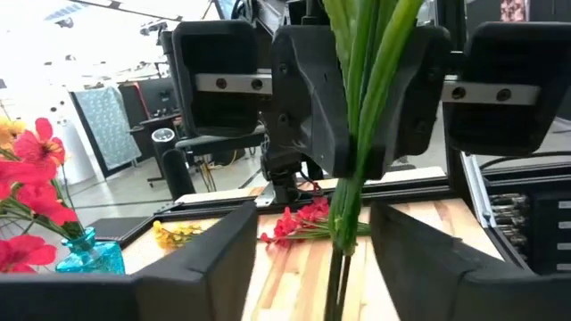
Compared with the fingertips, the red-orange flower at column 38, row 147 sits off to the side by 0.161 m left.
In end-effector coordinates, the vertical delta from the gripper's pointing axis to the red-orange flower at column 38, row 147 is 0.005 m up.
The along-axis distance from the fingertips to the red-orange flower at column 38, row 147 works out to 0.068 m.
